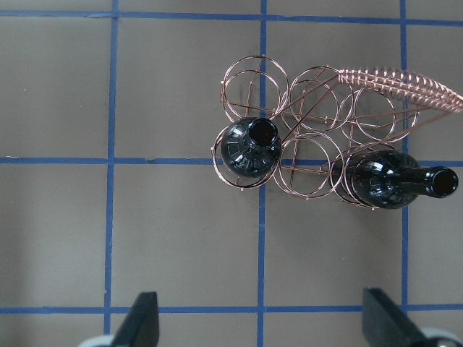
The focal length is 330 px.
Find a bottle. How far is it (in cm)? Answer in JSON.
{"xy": [251, 142], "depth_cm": 29.1}
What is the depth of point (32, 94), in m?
0.532
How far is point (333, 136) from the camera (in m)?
0.549
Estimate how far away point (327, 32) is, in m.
0.553
